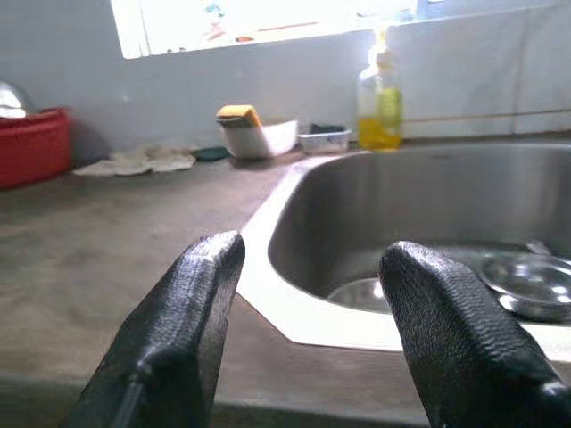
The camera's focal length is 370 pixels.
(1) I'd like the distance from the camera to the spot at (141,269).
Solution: About 264 mm.
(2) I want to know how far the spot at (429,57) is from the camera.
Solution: About 584 mm.
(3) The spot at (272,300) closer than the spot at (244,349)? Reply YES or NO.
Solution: NO.
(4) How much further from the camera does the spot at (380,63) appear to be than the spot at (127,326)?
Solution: About 488 mm.
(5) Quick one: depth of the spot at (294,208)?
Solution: About 409 mm.
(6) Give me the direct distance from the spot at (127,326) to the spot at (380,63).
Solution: About 572 mm.
